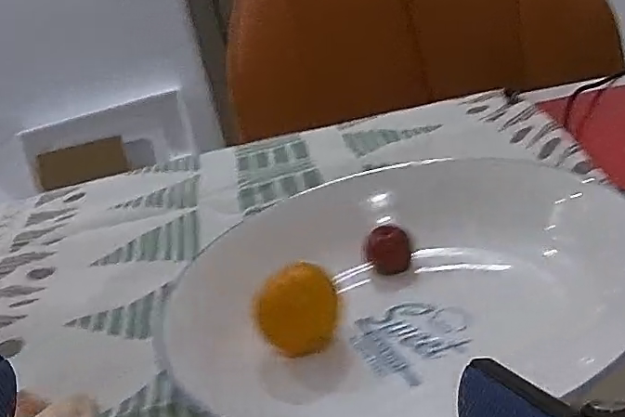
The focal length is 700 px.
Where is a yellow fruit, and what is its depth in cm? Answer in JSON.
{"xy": [298, 296], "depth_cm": 27.2}
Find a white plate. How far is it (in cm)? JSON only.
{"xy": [536, 271], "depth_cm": 28.9}
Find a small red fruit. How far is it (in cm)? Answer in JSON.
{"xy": [386, 246], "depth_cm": 32.7}
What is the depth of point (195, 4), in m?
1.710
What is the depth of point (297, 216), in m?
0.354
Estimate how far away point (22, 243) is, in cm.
50.1
